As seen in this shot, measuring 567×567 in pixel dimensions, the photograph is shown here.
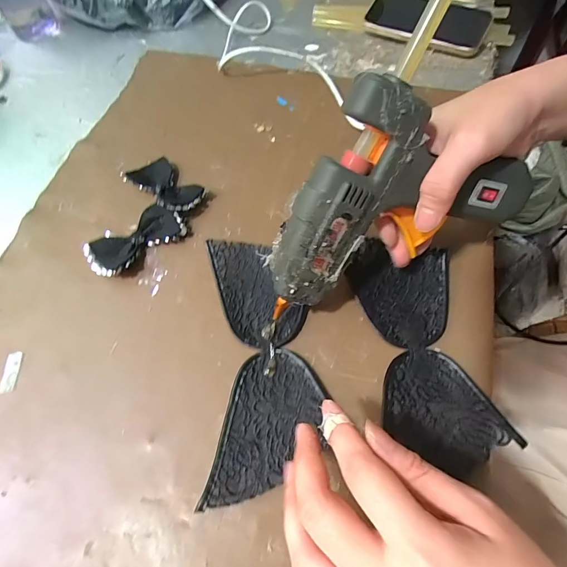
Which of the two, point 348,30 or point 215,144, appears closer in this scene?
point 215,144

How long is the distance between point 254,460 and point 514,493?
0.27 m

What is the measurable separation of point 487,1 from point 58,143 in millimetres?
624

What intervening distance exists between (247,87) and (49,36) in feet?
1.17

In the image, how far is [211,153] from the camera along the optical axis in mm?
423

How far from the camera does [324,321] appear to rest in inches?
12.36

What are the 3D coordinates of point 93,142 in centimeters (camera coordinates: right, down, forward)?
(-23.3, -17.3, 44.5)

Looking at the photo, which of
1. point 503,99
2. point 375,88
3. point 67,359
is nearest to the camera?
point 375,88

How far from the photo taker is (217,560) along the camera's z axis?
23.9 cm

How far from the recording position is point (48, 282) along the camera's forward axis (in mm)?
346

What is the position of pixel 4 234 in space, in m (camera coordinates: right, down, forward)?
(-0.294, -0.052, 0.382)

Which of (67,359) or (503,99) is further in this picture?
(67,359)

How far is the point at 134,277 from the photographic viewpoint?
34.8 cm

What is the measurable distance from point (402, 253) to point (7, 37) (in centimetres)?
69.7

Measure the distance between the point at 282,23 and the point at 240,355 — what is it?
0.51 meters

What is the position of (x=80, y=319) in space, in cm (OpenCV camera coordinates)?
(-18.1, 3.2, 32.4)

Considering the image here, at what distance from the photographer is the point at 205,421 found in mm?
281

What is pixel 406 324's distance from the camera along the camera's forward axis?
1.005ft

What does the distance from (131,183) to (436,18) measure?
30.9 centimetres

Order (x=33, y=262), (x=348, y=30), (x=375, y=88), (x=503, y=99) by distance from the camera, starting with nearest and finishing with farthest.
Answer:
1. (x=375, y=88)
2. (x=503, y=99)
3. (x=33, y=262)
4. (x=348, y=30)

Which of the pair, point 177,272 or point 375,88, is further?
point 177,272

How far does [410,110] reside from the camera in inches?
8.39

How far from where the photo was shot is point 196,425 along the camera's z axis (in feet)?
0.92
